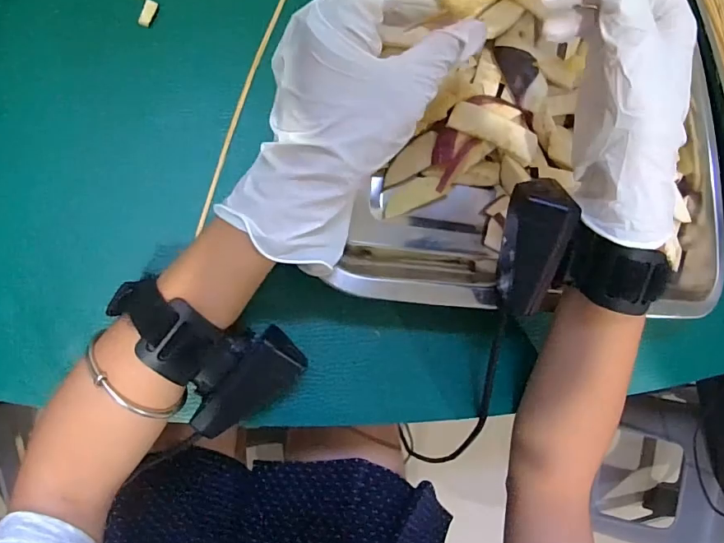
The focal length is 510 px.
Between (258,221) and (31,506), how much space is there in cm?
19.8

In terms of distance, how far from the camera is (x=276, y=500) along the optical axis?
1.462 feet

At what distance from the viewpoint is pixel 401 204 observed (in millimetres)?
320

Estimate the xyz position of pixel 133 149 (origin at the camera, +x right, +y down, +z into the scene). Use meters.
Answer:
(-0.144, -0.075, 0.292)

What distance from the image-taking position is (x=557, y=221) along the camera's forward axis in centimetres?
23.5

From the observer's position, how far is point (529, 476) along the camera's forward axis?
302 millimetres

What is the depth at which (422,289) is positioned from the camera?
28.4 cm

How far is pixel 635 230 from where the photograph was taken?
216mm

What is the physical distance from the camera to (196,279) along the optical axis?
22.7 cm

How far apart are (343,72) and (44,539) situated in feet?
0.867

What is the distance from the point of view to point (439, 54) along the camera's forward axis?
21.0 centimetres

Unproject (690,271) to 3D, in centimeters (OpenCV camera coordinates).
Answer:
(27.6, 0.7, 36.2)

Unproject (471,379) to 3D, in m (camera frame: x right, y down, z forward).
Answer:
(0.074, 0.073, 0.332)

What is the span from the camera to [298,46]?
195mm
